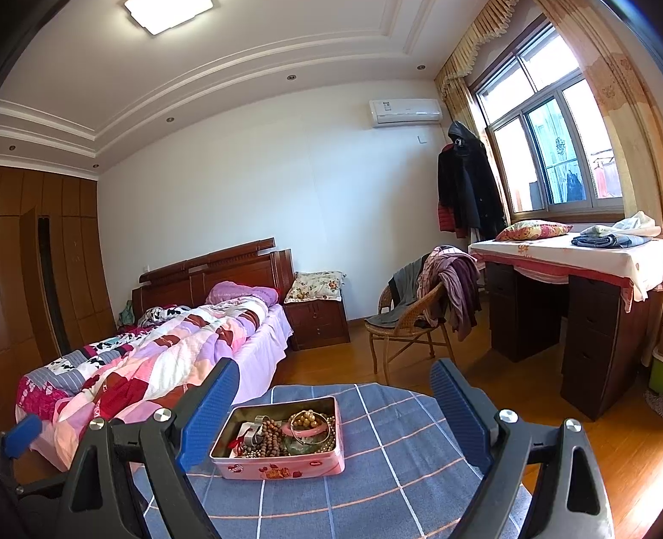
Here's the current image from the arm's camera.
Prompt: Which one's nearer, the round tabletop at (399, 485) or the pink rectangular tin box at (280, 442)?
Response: The round tabletop

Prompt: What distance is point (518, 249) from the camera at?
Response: 1.08 m

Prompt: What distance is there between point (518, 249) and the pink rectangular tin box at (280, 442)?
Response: 1.32 m

